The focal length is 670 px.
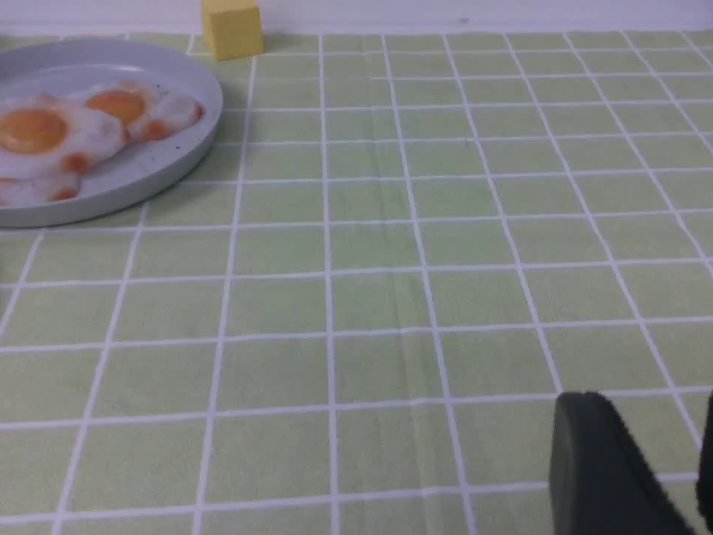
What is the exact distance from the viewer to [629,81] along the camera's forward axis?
476mm

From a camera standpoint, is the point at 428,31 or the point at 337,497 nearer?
the point at 337,497

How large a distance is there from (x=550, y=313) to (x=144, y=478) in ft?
0.612

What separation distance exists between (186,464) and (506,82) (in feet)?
1.131

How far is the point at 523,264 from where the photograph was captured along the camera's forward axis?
1.100ft

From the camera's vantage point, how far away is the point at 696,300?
316mm

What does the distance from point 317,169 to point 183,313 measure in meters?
0.127

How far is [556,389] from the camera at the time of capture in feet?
0.913

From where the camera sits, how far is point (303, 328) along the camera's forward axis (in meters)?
0.303

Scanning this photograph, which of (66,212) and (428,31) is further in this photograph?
(428,31)

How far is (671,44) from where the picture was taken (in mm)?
521

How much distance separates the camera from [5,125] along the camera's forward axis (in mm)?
382

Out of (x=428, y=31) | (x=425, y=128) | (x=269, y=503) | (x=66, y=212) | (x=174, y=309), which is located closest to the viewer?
(x=269, y=503)

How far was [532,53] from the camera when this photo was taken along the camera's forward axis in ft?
1.663

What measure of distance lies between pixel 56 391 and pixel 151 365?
38mm

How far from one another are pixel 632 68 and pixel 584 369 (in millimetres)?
297

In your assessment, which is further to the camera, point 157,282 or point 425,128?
point 425,128

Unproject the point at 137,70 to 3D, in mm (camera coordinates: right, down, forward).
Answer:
(-148, -133, 468)

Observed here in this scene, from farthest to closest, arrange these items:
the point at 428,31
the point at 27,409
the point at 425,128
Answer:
the point at 428,31 → the point at 425,128 → the point at 27,409

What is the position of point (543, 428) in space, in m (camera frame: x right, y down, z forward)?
(0.074, 0.064, 0.265)

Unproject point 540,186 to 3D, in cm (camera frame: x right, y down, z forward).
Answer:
(10.5, -4.7, 38.3)

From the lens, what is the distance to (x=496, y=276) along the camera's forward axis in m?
0.329

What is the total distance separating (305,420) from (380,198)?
0.492 feet
